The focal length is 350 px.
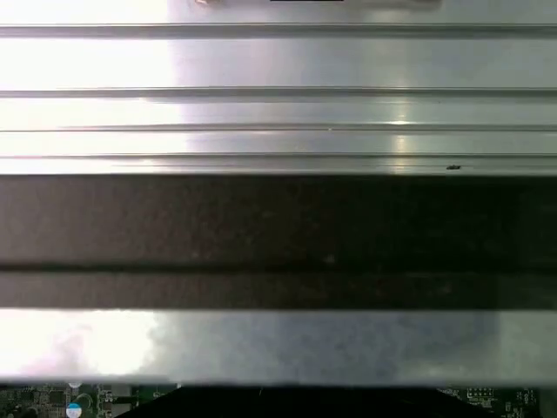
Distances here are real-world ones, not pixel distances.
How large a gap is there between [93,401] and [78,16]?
8.65 inches

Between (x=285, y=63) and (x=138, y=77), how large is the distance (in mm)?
89

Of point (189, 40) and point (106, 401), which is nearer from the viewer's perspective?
point (106, 401)

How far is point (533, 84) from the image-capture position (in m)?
0.205

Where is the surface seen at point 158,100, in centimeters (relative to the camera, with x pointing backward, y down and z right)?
(-20.7, -6.8, -7.1)

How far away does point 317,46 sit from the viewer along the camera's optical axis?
0.680 feet

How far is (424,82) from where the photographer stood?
0.678ft

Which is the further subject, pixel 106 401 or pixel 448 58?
pixel 448 58

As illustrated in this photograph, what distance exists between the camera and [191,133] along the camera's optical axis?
0.678ft

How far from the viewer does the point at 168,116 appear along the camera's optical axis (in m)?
0.206

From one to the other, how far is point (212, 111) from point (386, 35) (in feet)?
0.378

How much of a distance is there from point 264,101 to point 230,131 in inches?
1.09

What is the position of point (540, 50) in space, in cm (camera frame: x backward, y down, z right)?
(-20.5, -9.7, 15.8)

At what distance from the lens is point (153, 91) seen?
207mm

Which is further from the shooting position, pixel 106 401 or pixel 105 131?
pixel 105 131

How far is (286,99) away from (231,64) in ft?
0.130

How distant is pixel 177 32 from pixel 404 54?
13.7 cm

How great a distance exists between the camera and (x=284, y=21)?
207mm

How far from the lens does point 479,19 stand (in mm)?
206

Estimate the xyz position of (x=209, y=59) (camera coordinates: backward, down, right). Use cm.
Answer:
(-20.7, -9.2, -4.1)

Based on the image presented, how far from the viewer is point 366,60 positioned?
0.680ft
